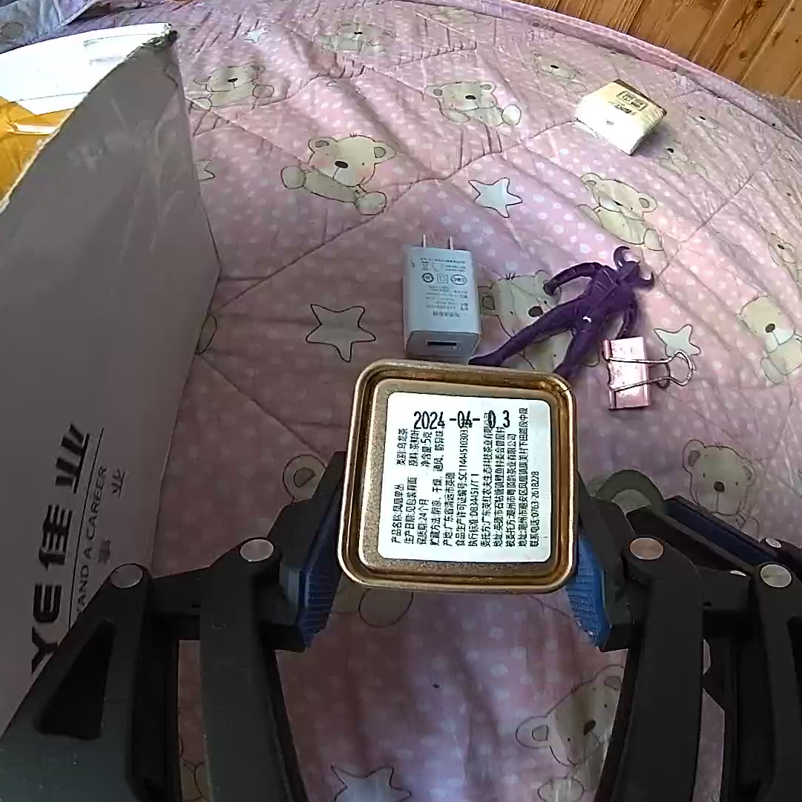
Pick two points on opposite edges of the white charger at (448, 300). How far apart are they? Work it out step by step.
Physical span ≈ 3.1 cm
Edge pixels: (403, 301), (479, 300)
Span in the image = √((479 - 403)² + (301 - 300)²) = 76 px
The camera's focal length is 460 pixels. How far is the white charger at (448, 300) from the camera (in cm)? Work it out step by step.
Depth = focal length · physical span / span in the image = 460 · 3.1 / 76 = 18.8 cm
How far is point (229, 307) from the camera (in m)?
0.183
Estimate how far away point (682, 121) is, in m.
0.371
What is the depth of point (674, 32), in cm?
40.7
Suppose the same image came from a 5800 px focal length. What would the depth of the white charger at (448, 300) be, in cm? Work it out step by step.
Depth = focal length · physical span / span in the image = 5800 · 3.1 / 76 = 236.6 cm
